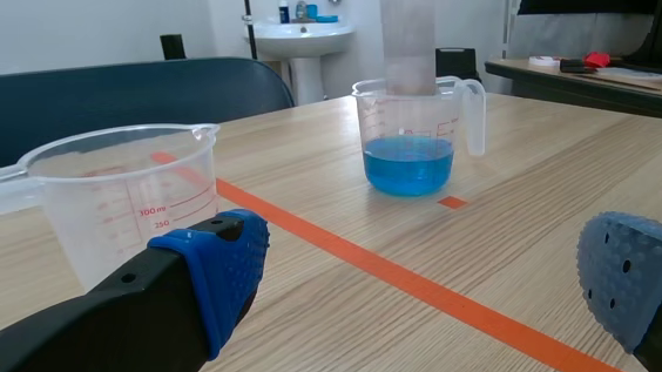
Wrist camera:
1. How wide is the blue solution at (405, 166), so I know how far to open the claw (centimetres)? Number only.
4.9
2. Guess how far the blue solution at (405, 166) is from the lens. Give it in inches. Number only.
14.8
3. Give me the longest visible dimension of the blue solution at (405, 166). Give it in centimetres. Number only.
7.3
